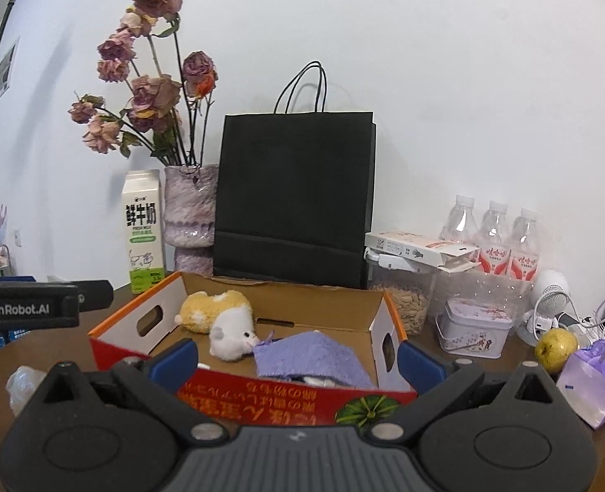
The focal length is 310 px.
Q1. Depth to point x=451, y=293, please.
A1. 0.452 m.

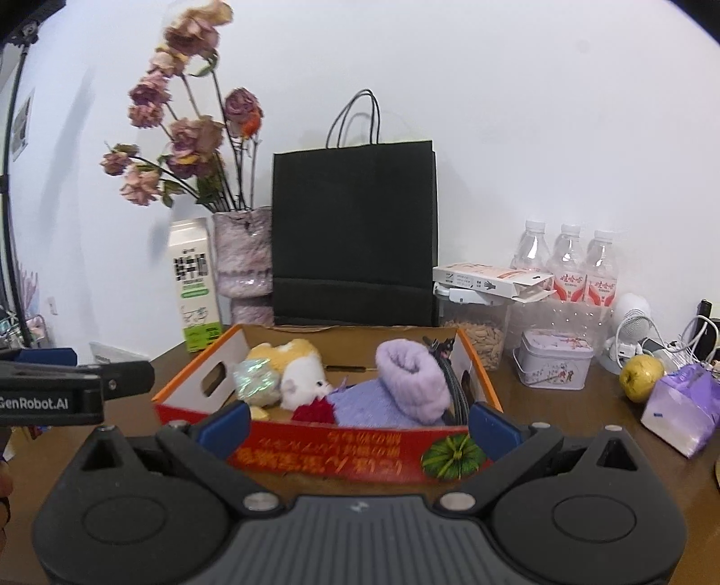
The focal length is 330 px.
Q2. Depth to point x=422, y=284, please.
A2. 0.442 m.

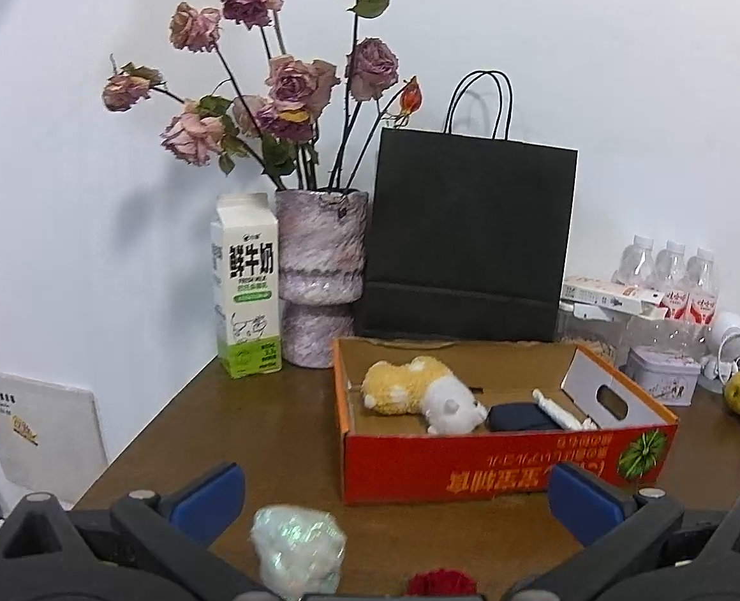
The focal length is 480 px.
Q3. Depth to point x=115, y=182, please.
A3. 0.728 m.

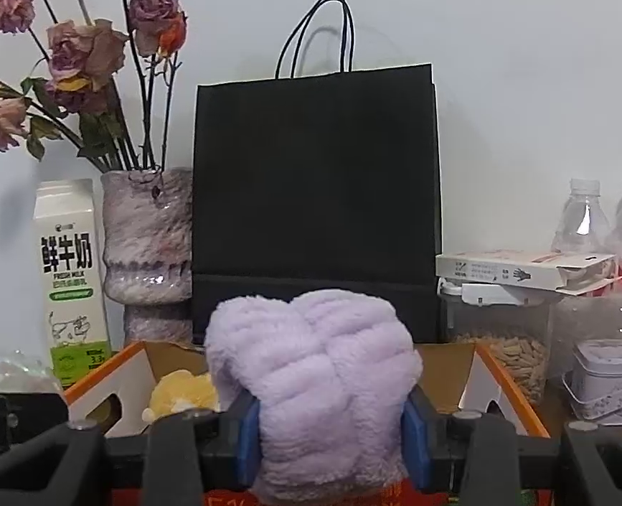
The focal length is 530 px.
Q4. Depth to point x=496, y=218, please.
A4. 0.558 m.

